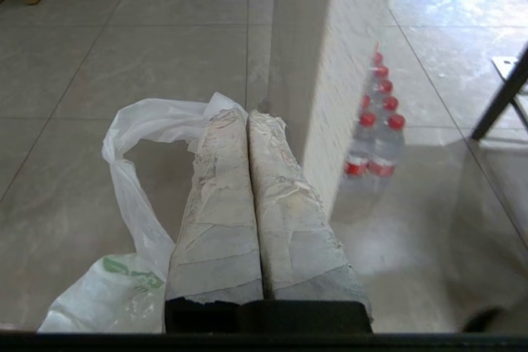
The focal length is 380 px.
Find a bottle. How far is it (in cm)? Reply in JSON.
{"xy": [389, 130], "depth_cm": 79.0}
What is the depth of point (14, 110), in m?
1.206
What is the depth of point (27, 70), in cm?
137.7
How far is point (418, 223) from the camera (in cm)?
84.6
